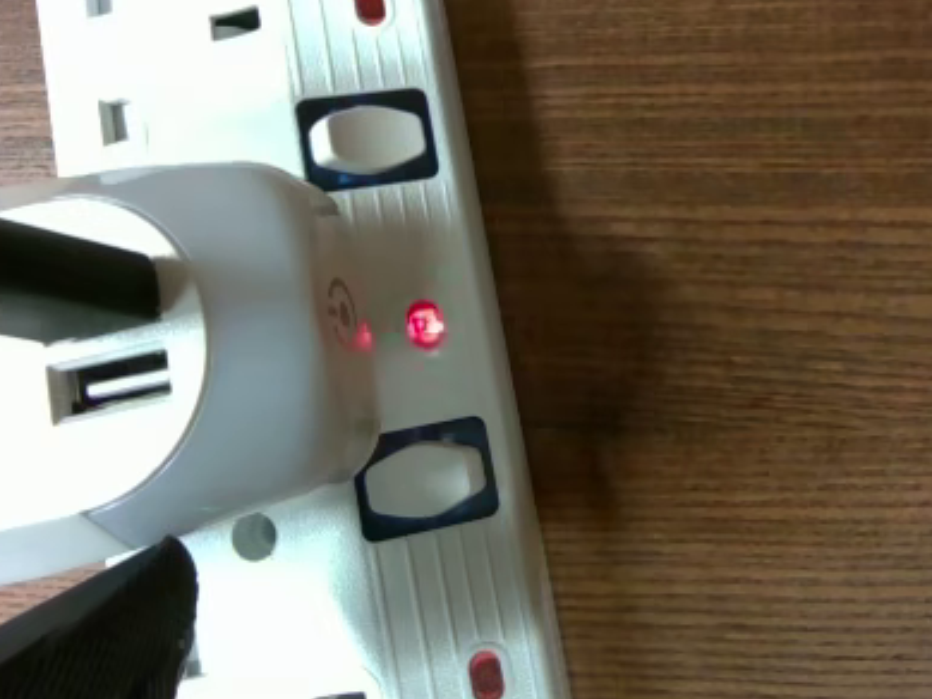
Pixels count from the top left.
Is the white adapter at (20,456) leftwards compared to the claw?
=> Yep.
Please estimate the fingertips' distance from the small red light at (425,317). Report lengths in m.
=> 0.047
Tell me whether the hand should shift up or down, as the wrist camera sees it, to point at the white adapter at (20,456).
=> up
